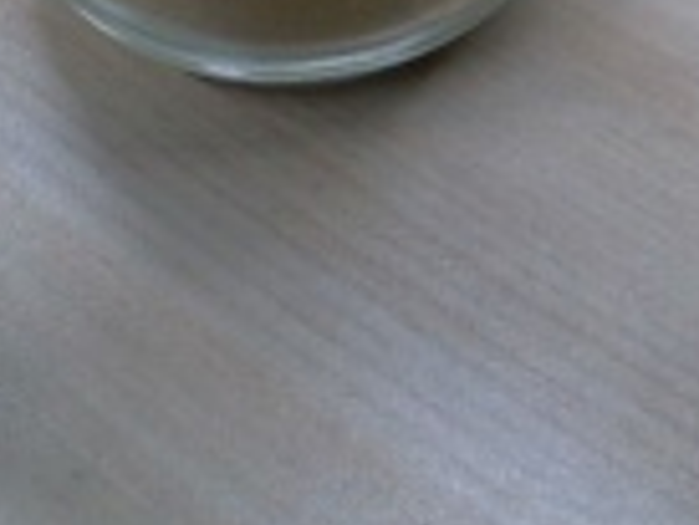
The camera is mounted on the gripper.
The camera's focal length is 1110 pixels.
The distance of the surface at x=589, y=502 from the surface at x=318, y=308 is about four centimetres.
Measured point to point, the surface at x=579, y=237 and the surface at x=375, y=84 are three centimetres apart.
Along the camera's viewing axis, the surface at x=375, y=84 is fifteen centimetres out.
